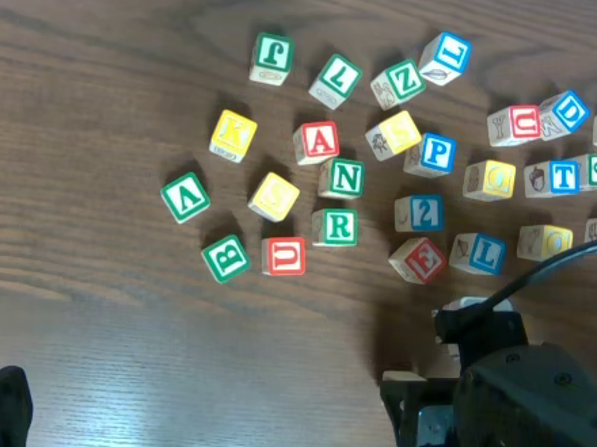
Query: Say whether the arm needs to shift left or right to align with the cube seen at (x=445, y=56). Use a full sentence.
Result: The cube seen at (x=445, y=56) is positioned to the gripper's right.
Query: Please say whether the wooden block seen at (x=418, y=263) lies to the right of the robot's hand. Yes or no?
Result: yes
Query: Compute the up-down displacement of the cube seen at (x=445, y=56) from the gripper's pointing axis in the tool frame. No need to be exact. Use a full sentence.
Result: Relative to where the jaws point in the wrist view, the cube seen at (x=445, y=56) is 5cm up.
